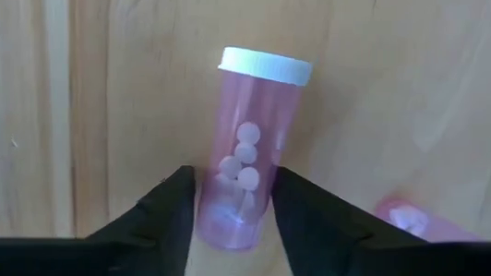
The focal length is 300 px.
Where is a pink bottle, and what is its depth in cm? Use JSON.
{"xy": [248, 168], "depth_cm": 9.7}
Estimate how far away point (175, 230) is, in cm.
7.0
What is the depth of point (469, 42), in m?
0.128
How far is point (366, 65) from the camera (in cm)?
12.3
